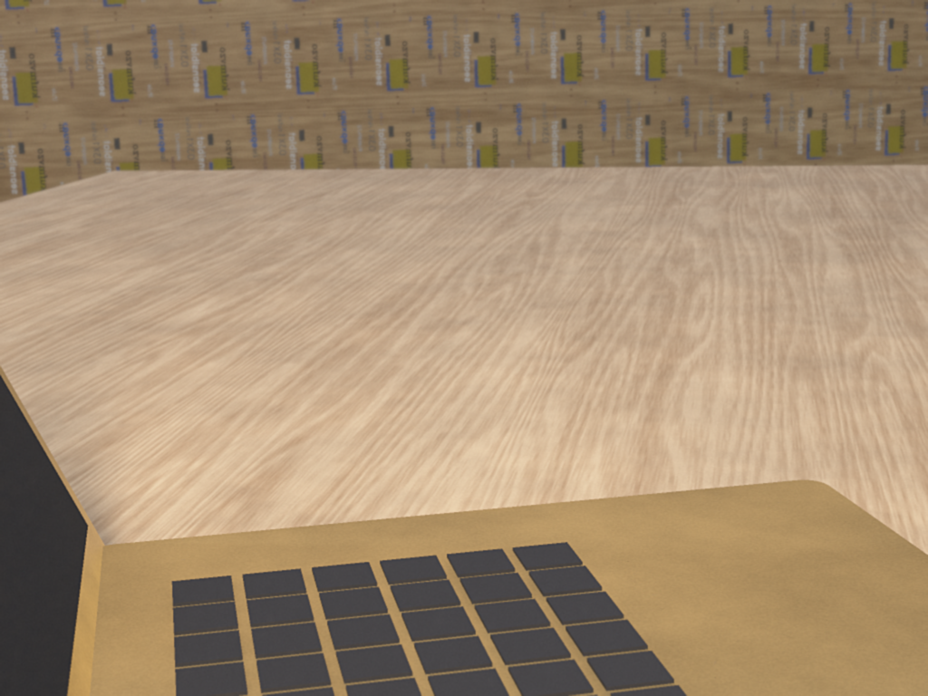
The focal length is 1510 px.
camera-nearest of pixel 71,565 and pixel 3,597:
Pixel 3,597
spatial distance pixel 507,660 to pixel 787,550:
106 millimeters
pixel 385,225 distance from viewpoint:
1141 millimeters
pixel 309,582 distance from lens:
408 millimeters
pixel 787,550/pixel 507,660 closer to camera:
Pixel 507,660
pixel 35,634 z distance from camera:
324 millimeters
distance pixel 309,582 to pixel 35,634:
98 millimeters
